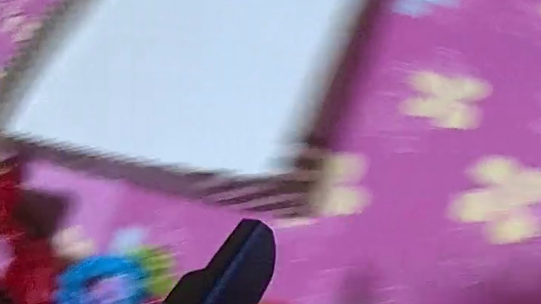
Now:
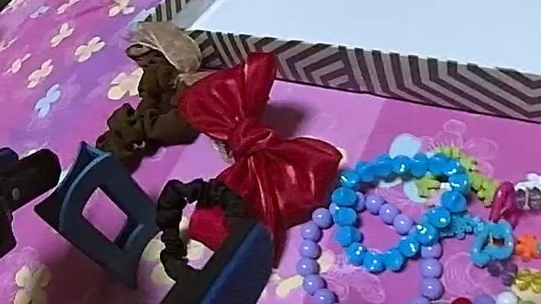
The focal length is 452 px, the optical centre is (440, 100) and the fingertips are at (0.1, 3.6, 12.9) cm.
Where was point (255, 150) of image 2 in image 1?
[20, 249]
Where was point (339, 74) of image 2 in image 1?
[83, 166]
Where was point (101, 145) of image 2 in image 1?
out of view
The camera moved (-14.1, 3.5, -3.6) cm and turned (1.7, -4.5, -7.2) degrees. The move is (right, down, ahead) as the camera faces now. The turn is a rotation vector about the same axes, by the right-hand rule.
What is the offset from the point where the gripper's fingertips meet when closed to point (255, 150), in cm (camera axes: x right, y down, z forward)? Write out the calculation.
Same point in image 1: (20, 249)
Lens distortion: too large to triangulate
Depth ≈ 20.7 cm
Right of the camera ≈ -9.0 cm
Down from the camera ≈ 2.4 cm
From the fingertips = (right, down, depth) - fingertips = (-9.0, 2.4, 20.7) - (0.1, 3.6, 12.9) = (-9.1, -1.2, 7.8) cm
Between the fingers? no
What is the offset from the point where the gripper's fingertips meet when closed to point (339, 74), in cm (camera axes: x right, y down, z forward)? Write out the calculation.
Same point in image 1: (83, 166)
Lens distortion: too large to triangulate
Depth ≈ 25.6 cm
Right of the camera = (x - centre x) · depth / focal length = (339 - 440) · 25.6 / 452 = -5.7 cm
Down from the camera = (y - centre y) · depth / focal length = (74 - 100) · 25.6 / 452 = -1.5 cm
From the fingertips = (right, down, depth) - fingertips = (-5.7, -1.5, 25.6) - (0.1, 3.6, 12.9) = (-5.8, -5.1, 12.7) cm
Between the fingers? no
